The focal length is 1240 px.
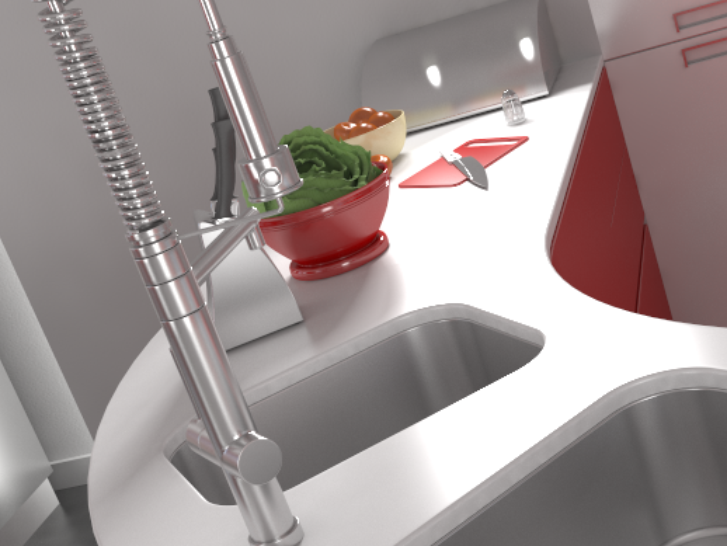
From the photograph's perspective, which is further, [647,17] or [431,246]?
[647,17]

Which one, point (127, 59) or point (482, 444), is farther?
point (127, 59)

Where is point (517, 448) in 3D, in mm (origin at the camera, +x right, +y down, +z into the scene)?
(142, 162, 1137)

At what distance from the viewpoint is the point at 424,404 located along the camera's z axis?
63.8 inches

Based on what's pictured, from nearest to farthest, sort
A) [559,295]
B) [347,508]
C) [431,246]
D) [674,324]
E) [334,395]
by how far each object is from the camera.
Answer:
1. [347,508]
2. [674,324]
3. [559,295]
4. [334,395]
5. [431,246]

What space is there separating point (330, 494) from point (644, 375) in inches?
12.8

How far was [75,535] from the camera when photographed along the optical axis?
11.6ft

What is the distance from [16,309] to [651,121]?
1.93 metres

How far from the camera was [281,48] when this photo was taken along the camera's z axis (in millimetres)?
2998

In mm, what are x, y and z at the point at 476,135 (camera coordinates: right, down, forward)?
(223, -270, 2450)

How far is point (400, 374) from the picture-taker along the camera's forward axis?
160cm

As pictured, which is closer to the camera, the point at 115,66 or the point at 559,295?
the point at 559,295

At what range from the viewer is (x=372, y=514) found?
111 centimetres

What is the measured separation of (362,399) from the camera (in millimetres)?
1585

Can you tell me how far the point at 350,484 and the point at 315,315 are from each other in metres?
0.55

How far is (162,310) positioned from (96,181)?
2.28m

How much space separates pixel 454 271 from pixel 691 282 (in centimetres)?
144

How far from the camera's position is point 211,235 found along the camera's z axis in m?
1.65

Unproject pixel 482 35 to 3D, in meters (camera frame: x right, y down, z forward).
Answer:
(0.25, -0.51, 2.67)

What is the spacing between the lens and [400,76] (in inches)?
106

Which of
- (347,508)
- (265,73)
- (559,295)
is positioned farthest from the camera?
(265,73)

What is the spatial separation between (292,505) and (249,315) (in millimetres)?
530

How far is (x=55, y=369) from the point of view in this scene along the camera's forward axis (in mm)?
3746
